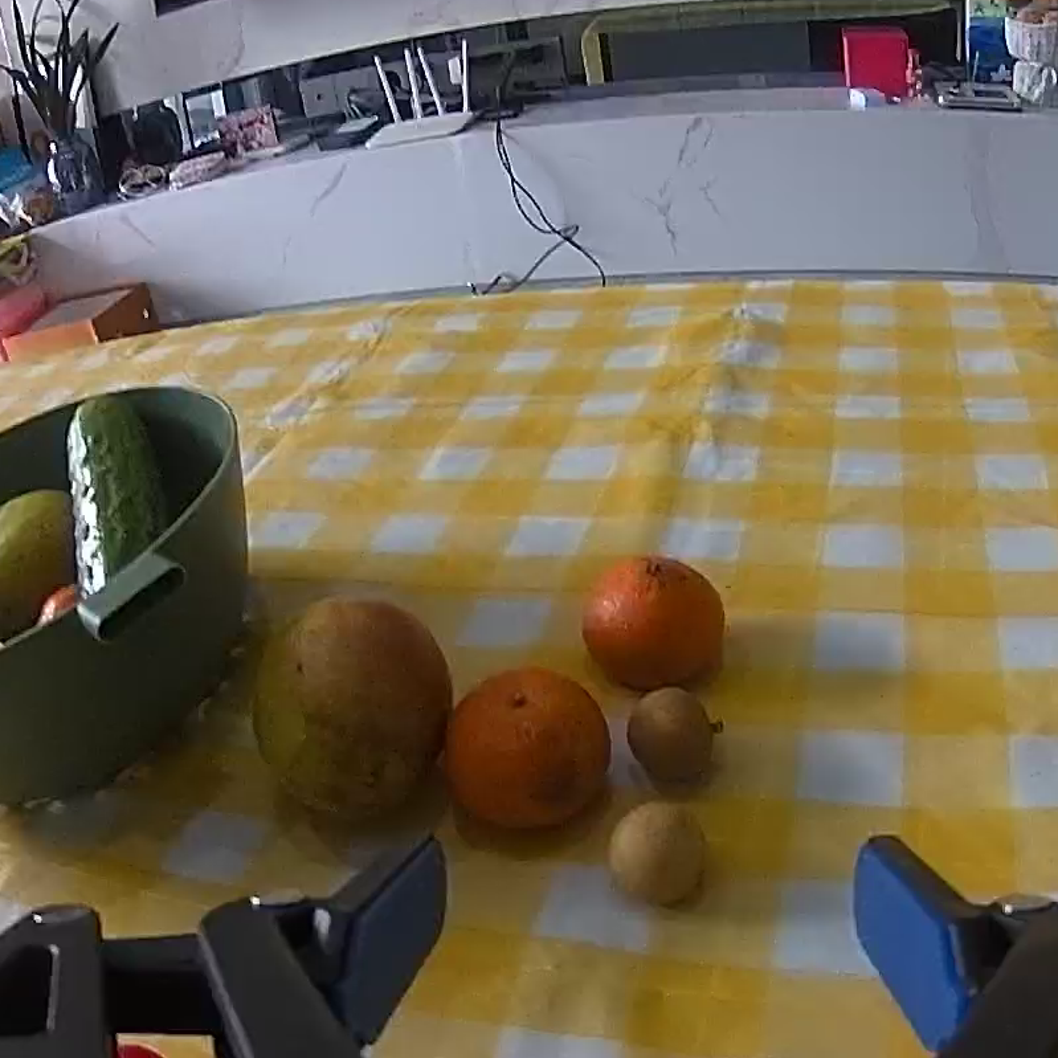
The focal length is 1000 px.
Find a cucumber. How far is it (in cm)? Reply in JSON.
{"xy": [119, 506], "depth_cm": 32.5}
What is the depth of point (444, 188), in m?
1.702
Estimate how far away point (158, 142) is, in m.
1.972
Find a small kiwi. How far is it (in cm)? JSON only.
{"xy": [670, 732], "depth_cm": 27.8}
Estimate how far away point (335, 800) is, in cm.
25.9
